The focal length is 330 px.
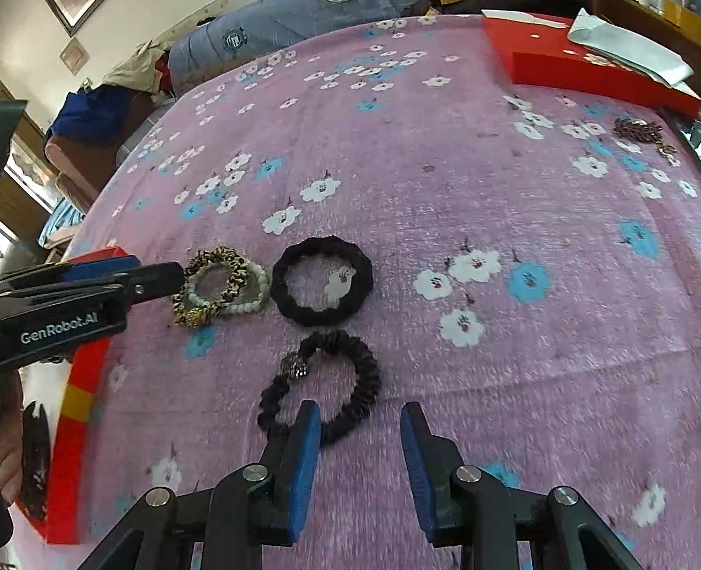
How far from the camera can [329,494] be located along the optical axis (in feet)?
0.395

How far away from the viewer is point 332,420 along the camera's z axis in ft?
0.446

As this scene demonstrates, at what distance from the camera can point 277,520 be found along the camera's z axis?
0.184ft

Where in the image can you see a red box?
[577,68]

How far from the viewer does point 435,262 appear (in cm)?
16.7

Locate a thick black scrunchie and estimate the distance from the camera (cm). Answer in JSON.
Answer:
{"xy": [310, 317], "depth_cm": 16.5}

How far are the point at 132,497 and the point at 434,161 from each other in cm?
30.1

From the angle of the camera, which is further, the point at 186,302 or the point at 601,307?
the point at 186,302

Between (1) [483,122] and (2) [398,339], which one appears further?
(1) [483,122]

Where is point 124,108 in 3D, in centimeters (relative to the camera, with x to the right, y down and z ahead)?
(-125.8, -104.2, 132.5)

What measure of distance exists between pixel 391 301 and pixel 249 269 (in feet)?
0.308

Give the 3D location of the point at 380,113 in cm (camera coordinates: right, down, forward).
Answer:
(2.5, -15.3, 26.2)

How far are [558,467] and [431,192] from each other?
0.540 ft

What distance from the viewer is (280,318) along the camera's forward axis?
17.7cm

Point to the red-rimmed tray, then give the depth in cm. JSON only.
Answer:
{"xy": [80, 400], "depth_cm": 18.0}

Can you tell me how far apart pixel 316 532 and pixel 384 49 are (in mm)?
502

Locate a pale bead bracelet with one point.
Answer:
(252, 304)

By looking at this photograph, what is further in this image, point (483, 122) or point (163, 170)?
point (163, 170)

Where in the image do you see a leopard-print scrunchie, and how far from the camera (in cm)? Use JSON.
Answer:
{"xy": [233, 276], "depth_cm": 19.0}

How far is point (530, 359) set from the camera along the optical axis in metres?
0.126

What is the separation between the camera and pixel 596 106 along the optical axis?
0.205 m

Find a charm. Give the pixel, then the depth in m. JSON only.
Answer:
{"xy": [369, 378], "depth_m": 0.137}

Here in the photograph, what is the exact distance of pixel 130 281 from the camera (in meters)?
0.133
